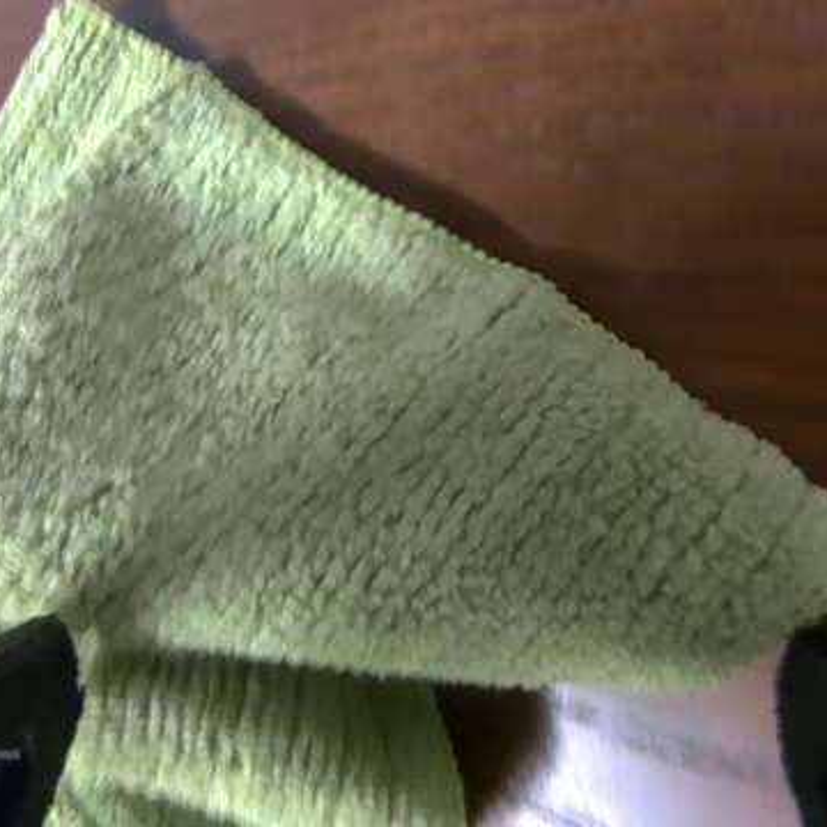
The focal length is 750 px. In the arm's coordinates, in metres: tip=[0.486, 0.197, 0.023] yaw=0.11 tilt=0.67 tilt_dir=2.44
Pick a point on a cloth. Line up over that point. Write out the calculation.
Cloth: at (205, 421)
Where the gripper would land: (444, 669)
Error right in the picture: about -0.045 m
Error up in the picture: about 0.034 m
Picture right, in the arm's axes = (cos(yaw), sin(yaw)) = (cos(0.11), sin(0.11)) = (0.994, 0.110)
Picture up, in the arm's axes = (-sin(yaw), cos(yaw)) = (-0.110, 0.994)
Move = error right * picture right + error up * picture up = -0.045 * (0.994, 0.110) + 0.034 * (-0.110, 0.994) = (-0.048, 0.029) m
New position = tip + move = (0.486, 0.197) + (-0.048, 0.029) = (0.438, 0.226) m
Distance to move = sqrt((-0.048)^2 + 0.029^2) = 0.056 m
Already lined up (within 0.02 m)? 0.056 >= 0.02, so no
